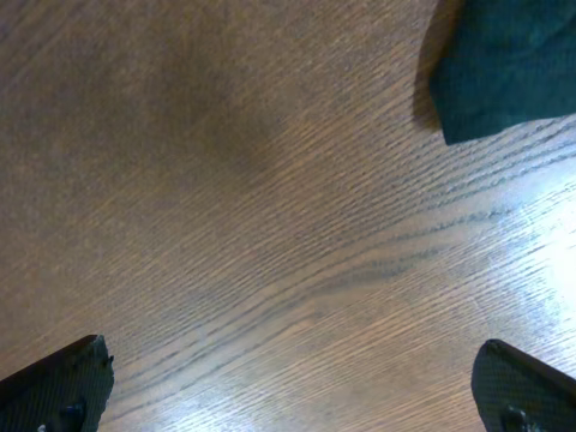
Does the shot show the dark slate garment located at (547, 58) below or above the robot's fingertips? above
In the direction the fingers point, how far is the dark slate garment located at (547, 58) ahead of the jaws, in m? approximately 0.080 metres
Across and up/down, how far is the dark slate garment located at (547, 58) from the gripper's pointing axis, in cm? right by 9.2 centimetres, then up by 6.5 centimetres
